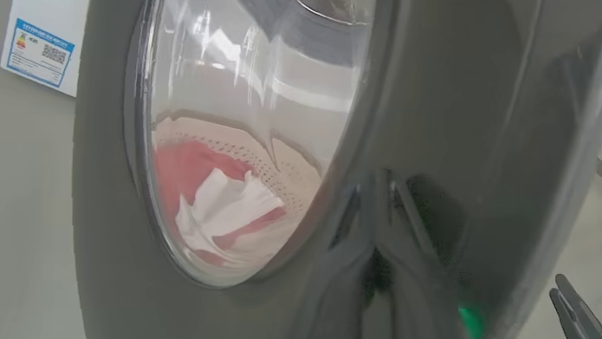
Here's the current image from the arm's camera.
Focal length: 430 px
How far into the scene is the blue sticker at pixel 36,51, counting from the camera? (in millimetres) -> Approximately 590 millimetres
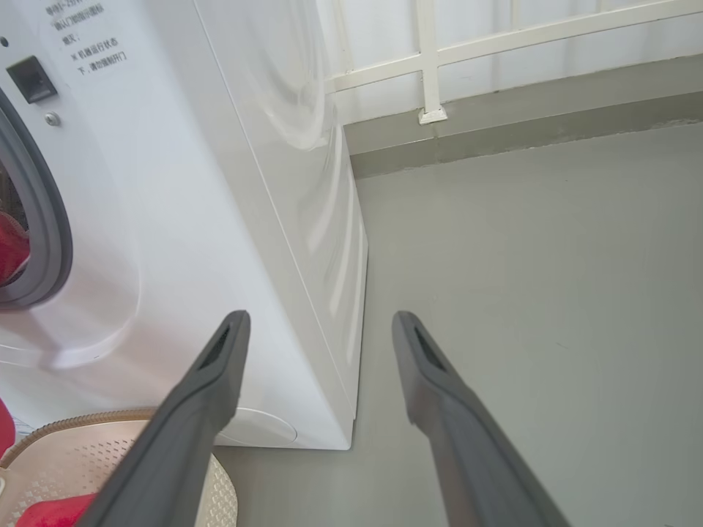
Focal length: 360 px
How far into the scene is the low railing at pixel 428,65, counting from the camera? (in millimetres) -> Approximately 894 millimetres
